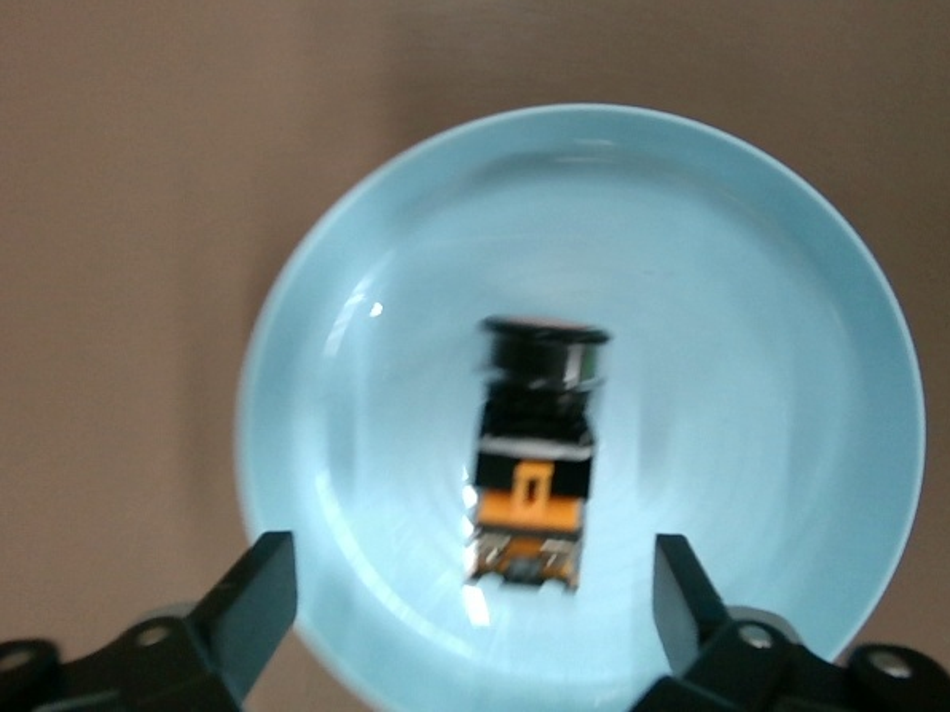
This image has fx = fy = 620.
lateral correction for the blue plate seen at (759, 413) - Right.
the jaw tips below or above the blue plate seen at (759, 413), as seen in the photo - Below.
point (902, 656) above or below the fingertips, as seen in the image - Below.
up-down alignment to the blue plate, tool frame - 0.038 m up.
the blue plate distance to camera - 0.181 m.
